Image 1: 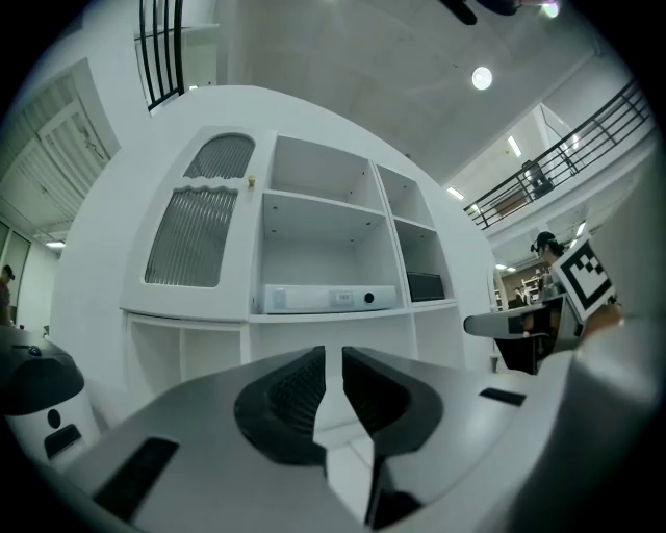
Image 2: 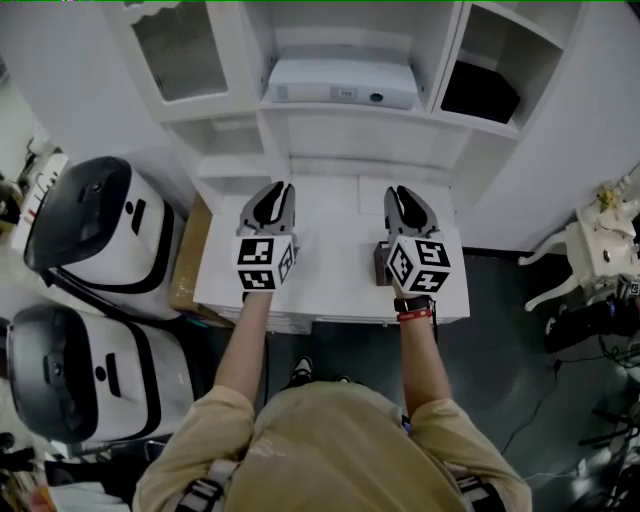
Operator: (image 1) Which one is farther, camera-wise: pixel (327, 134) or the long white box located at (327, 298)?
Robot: pixel (327, 134)
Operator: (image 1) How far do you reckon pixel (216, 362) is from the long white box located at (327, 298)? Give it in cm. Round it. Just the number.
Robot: 43
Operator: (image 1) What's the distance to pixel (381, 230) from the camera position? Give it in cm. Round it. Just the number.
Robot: 53
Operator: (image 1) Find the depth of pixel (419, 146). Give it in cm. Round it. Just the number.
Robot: 313
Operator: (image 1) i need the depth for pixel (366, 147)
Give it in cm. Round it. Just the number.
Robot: 119
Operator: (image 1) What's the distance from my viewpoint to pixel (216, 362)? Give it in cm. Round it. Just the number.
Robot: 39
